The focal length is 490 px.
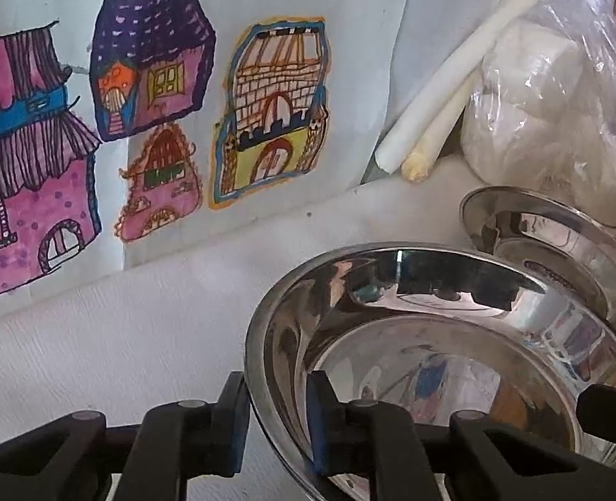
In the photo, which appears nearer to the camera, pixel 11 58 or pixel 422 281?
pixel 11 58

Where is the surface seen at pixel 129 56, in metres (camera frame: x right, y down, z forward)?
(-0.071, -0.079, 0.176)

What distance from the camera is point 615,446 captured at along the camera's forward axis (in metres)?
0.15

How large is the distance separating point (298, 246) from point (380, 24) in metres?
0.15

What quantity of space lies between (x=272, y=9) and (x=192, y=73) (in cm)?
5.4

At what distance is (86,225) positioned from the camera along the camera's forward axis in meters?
0.21

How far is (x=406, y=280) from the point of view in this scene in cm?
22.1

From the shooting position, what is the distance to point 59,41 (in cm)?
15.3

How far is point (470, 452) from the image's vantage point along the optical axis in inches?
3.13

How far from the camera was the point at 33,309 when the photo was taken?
0.20 metres

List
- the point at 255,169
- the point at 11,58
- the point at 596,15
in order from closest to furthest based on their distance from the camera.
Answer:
1. the point at 11,58
2. the point at 255,169
3. the point at 596,15

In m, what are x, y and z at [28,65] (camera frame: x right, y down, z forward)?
(-0.102, -0.070, 0.149)

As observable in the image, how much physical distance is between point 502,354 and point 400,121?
20.9 centimetres

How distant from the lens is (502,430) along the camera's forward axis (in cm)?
8.7

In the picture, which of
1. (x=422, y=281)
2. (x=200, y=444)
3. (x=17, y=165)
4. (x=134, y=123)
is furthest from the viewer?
(x=422, y=281)

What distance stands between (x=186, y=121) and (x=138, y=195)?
0.137ft

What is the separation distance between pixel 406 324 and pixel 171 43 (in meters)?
0.16

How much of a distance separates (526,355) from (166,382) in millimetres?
161

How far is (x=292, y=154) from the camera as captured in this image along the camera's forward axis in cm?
28.4

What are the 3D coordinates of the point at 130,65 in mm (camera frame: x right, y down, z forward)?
(-72, -76, 179)

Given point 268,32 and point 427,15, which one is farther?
point 427,15

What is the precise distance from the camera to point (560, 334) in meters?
0.20

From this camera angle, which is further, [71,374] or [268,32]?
[268,32]
